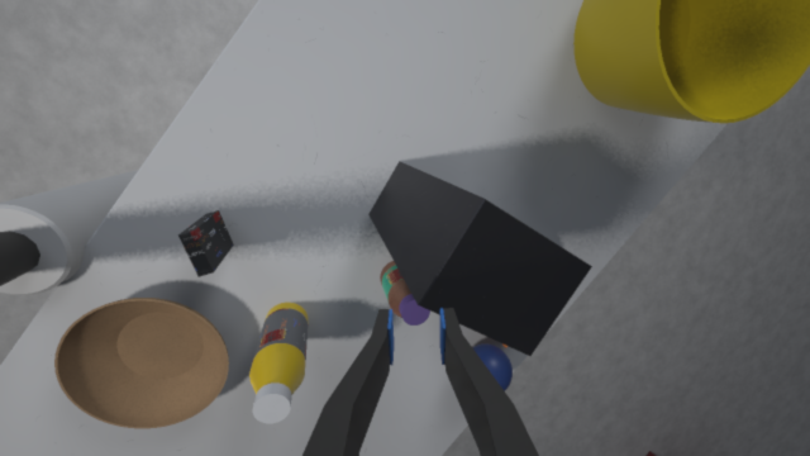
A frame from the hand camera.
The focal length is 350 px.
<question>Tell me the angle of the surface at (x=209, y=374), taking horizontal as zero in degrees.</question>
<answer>43°</answer>
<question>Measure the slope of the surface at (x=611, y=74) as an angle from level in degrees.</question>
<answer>80°</answer>
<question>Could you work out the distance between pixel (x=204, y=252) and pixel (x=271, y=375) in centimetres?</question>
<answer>12 centimetres</answer>
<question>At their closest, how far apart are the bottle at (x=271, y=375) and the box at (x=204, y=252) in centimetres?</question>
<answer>9 centimetres</answer>
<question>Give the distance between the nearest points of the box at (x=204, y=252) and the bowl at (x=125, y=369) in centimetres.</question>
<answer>6 centimetres</answer>
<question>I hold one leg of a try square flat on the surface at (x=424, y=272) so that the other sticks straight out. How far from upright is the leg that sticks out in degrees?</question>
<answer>90°</answer>
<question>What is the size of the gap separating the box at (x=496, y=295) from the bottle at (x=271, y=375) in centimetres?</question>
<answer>14 centimetres</answer>
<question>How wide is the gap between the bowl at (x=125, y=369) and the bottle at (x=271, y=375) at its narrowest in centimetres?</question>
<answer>3 centimetres</answer>
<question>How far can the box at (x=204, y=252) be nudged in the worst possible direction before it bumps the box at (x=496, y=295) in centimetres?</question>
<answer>15 centimetres</answer>
